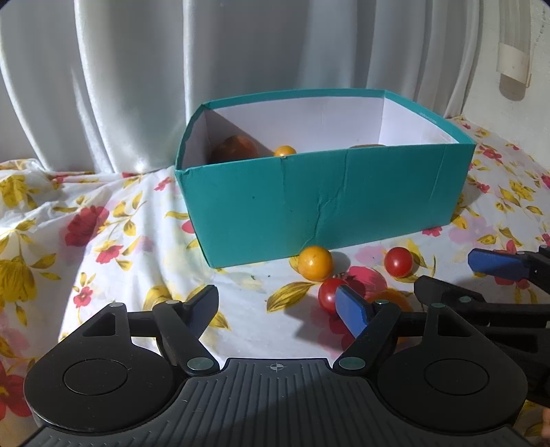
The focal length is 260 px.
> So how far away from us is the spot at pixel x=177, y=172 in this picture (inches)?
From the lens, the spot at pixel x=177, y=172 is about 6.8 inches away.
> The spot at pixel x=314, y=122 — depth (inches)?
Along the camera's viewing axis, the spot at pixel x=314, y=122 is 14.5 inches out.
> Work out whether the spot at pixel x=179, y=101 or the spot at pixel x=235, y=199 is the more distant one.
Measured from the camera, the farther of the spot at pixel x=179, y=101 and the spot at pixel x=235, y=199 is the spot at pixel x=179, y=101.
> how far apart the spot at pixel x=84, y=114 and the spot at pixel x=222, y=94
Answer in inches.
distance from the spot at pixel x=84, y=114 to the spot at pixel x=222, y=94 is roughly 9.5 inches
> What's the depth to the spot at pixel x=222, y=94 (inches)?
The depth at the spot at pixel x=222, y=94 is 14.4 inches.
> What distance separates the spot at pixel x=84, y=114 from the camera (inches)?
Relative to the camera, the spot at pixel x=84, y=114 sits at a depth of 12.2 inches.
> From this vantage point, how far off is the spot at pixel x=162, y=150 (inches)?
The z-distance from the camera to the spot at pixel x=162, y=150 is 15.4 inches.
